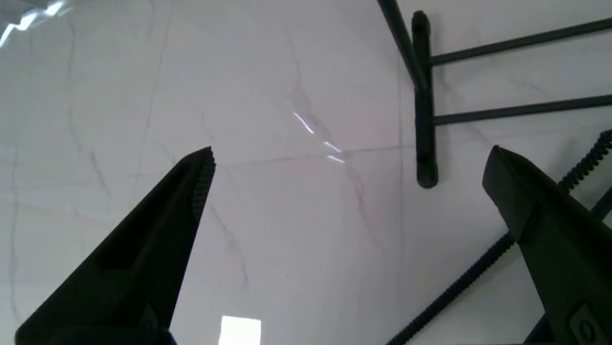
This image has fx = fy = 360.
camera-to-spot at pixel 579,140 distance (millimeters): 624
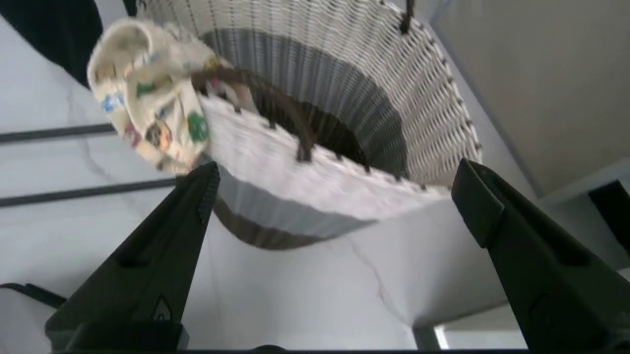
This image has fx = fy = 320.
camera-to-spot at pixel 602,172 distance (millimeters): 821
